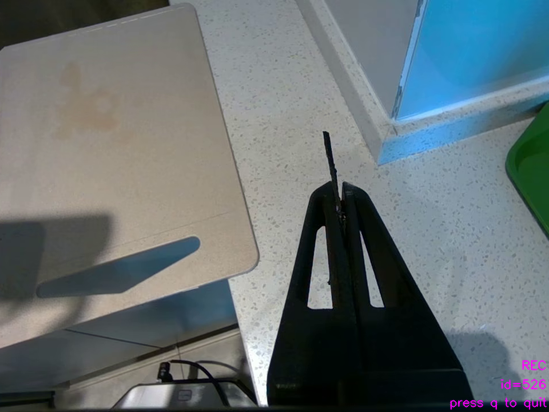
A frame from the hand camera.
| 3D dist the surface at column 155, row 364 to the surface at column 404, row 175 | 40.9 inches |
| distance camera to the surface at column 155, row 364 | 44.3 inches |
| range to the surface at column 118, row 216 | 14.5 inches |
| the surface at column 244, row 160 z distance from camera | 15.2 inches |
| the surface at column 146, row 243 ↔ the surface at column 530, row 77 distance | 16.0 inches |
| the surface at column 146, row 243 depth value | 13.9 inches |
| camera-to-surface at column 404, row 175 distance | 14.2 inches |
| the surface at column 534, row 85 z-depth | 13.5 inches |
